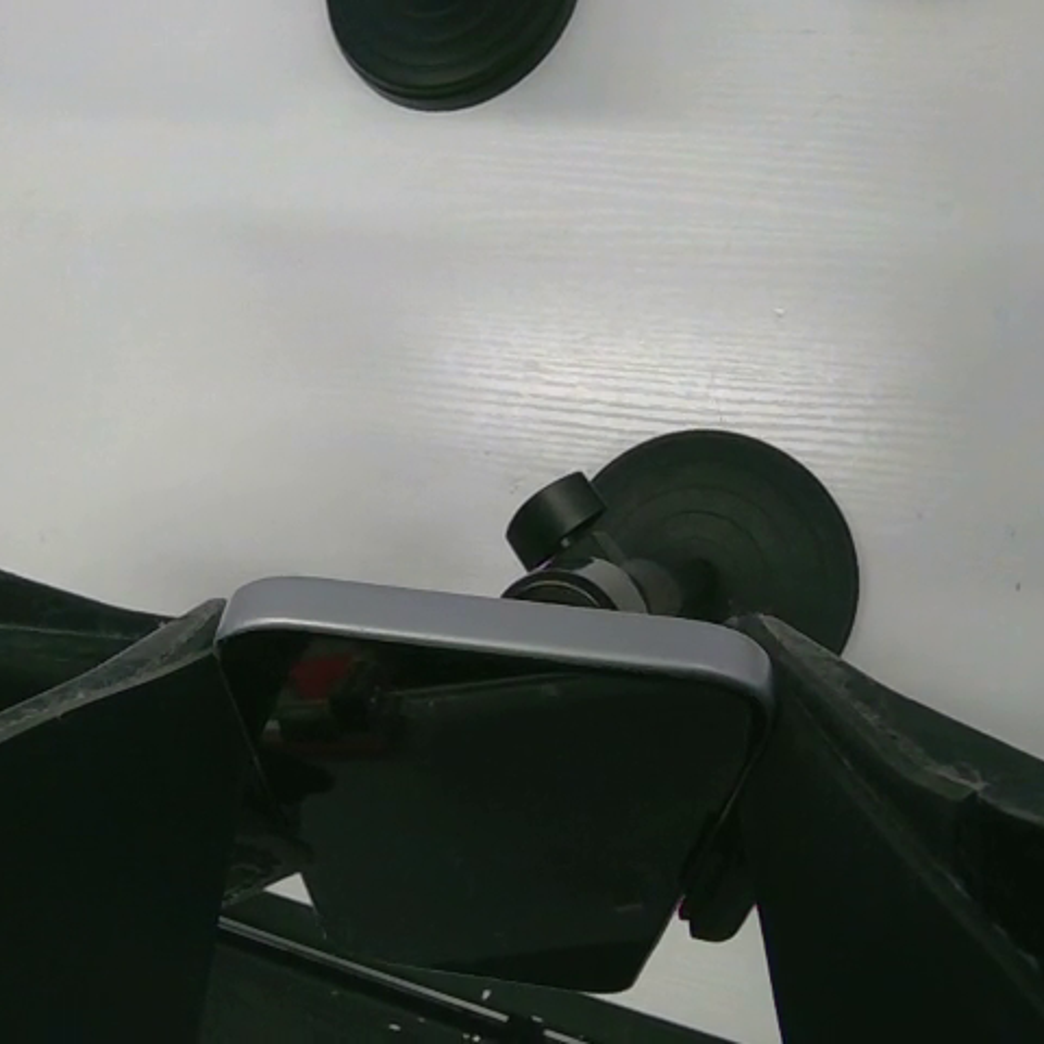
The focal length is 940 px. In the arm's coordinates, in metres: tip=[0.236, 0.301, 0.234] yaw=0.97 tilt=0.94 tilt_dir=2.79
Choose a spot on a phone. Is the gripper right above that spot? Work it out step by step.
Phone: pixel (514, 740)
Where the gripper would land: (494, 632)
Offset right in the image ≈ 0.013 m
Offset up in the image ≈ -0.010 m
Image right, in the arm's axes = (cos(yaw), sin(yaw)) = (cos(0.97), sin(0.97)) = (0.565, 0.825)
Image up, in the arm's axes = (-sin(yaw), cos(yaw)) = (-0.825, 0.565)
Move = offset right × image right + offset up × image up = 0.013 × (0.565, 0.825) + (-0.010) × (-0.825, 0.565) = (0.016, 0.005) m
Goal = tip + move = (0.236, 0.301) + (0.016, 0.005) = (0.252, 0.306) m
Distance to move = √(0.016² + 0.005²) = 0.017 m
Lined up (within 0.02 m)? 0.017 < 0.02, so yes
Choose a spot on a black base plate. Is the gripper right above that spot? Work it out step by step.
Black base plate: pixel (712, 499)
Where the gripper would land: (494, 632)
Offset right in the image ≈ 0.012 m
Offset up in the image ≈ 0.032 m
Image right, in the arm's axes = (cos(yaw), sin(yaw)) = (cos(0.97), sin(0.97)) = (0.565, 0.825)
Image up, in the arm's axes = (-sin(yaw), cos(yaw)) = (-0.825, 0.565)
Move = offset right × image right + offset up × image up = 0.012 × (0.565, 0.825) + 0.032 × (-0.825, 0.565) = (-0.020, 0.028) m
Goal = tip + move = (0.236, 0.301) + (-0.020, 0.028) = (0.216, 0.329) m
Distance to move = √((-0.020)² + 0.028²) = 0.034 m
Lined up (within 0.02 m)? 0.034 ≥ 0.02, so no
